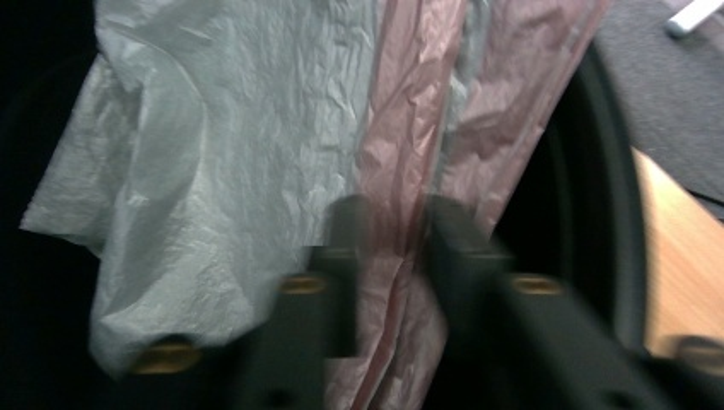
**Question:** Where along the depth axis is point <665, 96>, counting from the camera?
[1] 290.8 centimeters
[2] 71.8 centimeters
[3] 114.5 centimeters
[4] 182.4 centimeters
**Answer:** 3

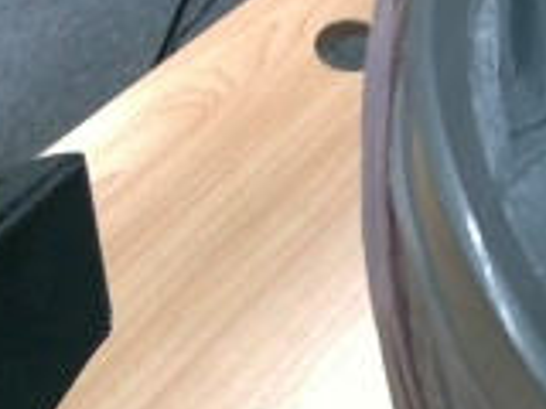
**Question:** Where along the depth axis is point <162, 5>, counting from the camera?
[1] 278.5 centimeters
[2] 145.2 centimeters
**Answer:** 2

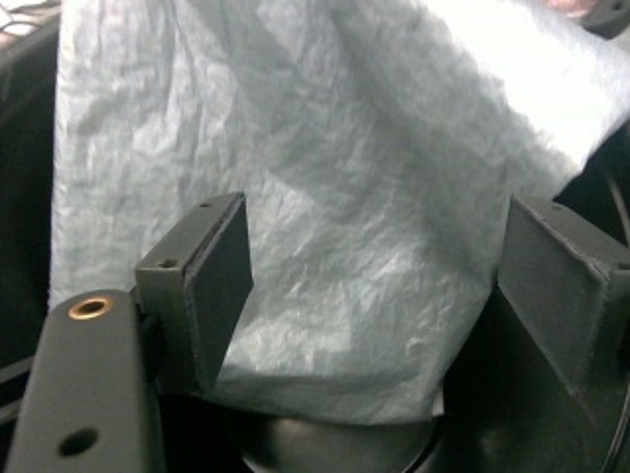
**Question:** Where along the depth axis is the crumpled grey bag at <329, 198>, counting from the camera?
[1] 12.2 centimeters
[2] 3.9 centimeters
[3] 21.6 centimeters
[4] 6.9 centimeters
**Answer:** 3

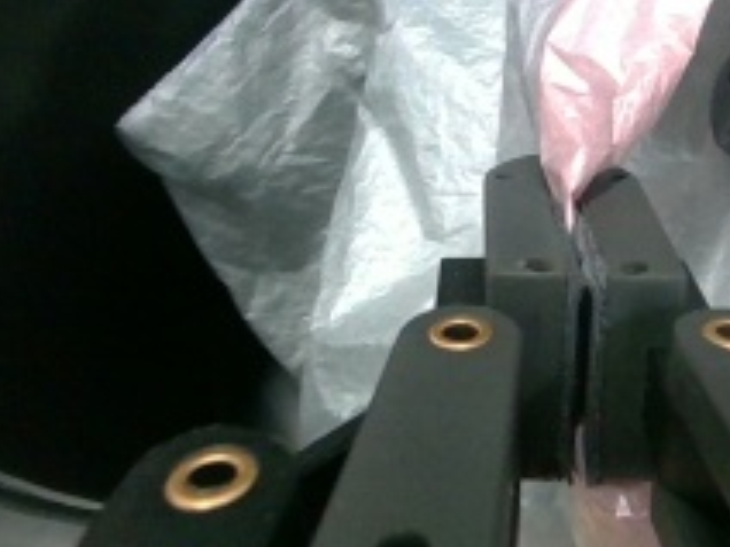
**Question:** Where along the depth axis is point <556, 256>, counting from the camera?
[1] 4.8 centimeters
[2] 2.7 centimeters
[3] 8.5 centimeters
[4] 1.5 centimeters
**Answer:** 3

